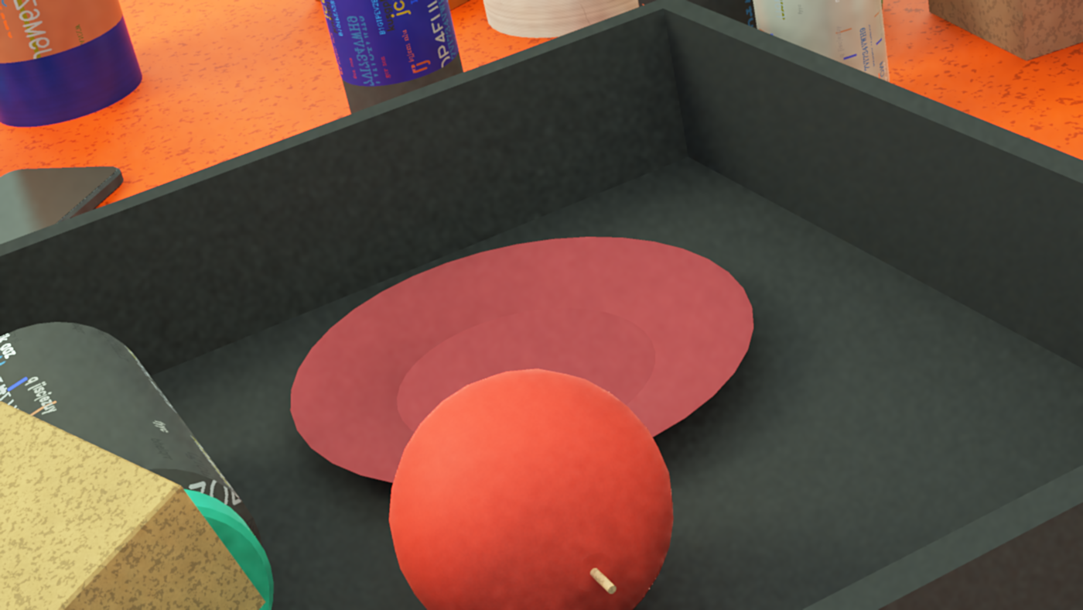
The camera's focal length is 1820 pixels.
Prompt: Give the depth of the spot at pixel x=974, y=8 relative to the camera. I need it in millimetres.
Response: The depth is 885 mm.

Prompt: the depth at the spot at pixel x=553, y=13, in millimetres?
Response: Roughly 1000 mm.

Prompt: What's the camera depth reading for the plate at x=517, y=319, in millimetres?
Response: Maybe 716 mm.

